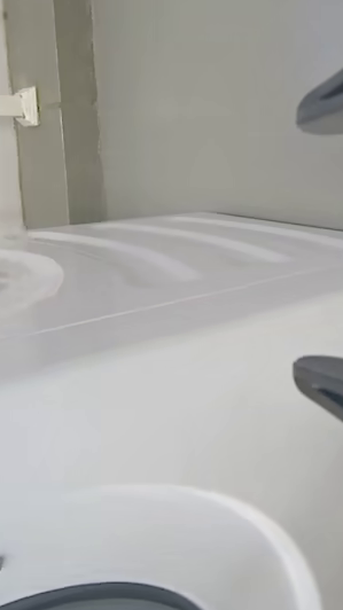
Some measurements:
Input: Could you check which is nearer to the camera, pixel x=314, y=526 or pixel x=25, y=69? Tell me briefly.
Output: Pixel x=314, y=526.
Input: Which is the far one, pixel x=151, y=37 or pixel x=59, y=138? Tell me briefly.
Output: Pixel x=59, y=138, it's more distant.
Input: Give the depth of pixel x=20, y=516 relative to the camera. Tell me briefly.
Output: About 287 mm from the camera.
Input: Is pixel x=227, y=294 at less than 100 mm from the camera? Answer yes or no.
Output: No.
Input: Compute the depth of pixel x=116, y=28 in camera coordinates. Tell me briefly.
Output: Looks like 907 mm.
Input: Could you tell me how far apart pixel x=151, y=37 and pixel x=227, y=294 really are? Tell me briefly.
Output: 610 mm or so.
